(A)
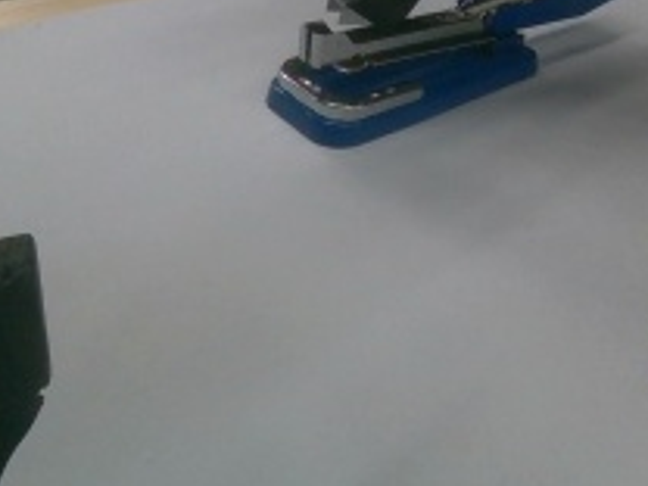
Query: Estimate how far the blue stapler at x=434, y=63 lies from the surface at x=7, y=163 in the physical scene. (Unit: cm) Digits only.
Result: 18.7
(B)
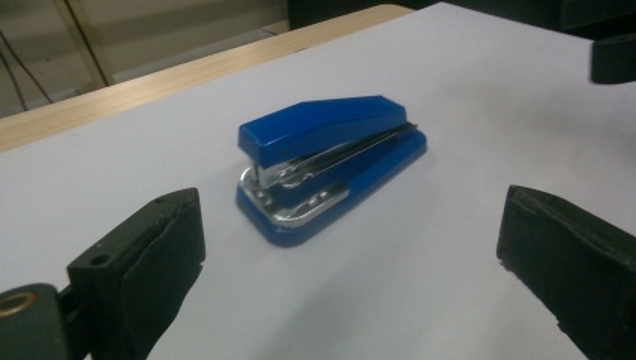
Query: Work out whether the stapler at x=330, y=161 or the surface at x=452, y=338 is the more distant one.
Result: stapler at x=330, y=161
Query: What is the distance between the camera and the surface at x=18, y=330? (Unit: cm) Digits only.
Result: 4.9
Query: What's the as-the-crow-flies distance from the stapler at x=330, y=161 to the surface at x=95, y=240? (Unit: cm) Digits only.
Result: 13.7
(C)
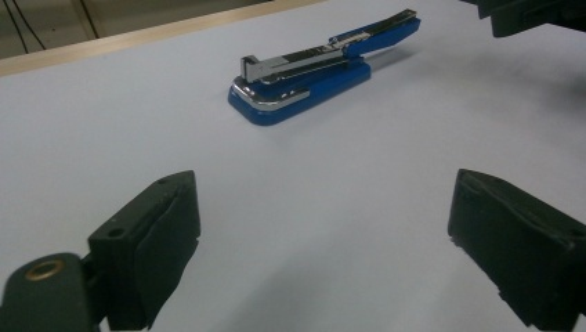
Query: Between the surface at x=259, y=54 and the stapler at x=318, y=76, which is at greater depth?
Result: surface at x=259, y=54
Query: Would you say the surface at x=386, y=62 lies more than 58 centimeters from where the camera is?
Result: no
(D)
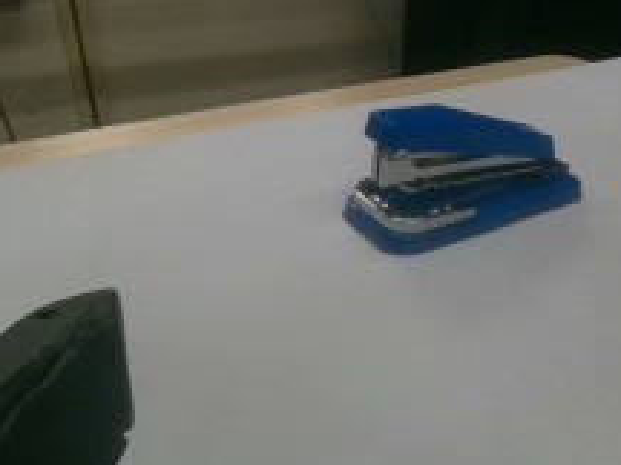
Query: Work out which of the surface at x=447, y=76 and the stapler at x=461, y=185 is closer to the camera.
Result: stapler at x=461, y=185
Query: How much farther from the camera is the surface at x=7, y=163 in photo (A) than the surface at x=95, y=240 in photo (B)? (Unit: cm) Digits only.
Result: 8.0
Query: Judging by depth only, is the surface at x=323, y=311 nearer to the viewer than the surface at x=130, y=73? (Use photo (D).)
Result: yes
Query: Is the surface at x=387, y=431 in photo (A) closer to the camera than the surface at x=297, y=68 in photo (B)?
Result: yes
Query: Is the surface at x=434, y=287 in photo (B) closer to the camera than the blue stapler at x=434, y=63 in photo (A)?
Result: yes
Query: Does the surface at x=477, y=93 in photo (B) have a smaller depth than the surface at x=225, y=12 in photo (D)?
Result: yes
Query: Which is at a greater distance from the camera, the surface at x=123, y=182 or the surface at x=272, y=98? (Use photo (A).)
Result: surface at x=272, y=98
